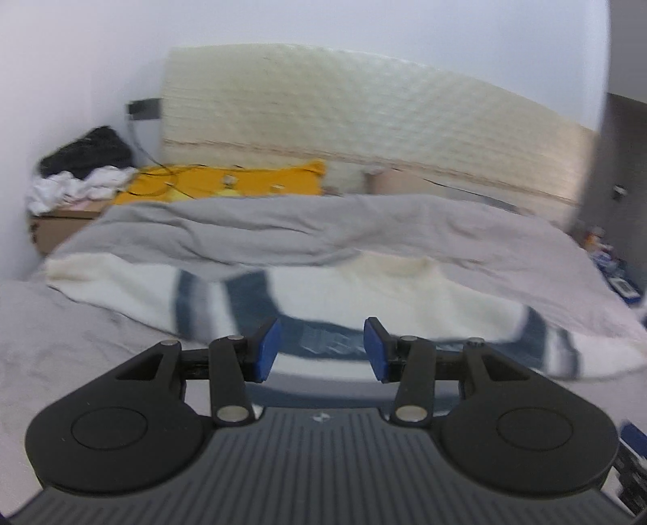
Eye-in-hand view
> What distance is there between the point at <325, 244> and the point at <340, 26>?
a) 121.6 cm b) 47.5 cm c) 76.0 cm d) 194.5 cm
c) 76.0 cm
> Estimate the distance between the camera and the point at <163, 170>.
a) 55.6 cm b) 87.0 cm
b) 87.0 cm
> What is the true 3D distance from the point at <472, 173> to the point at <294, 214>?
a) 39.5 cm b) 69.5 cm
b) 69.5 cm
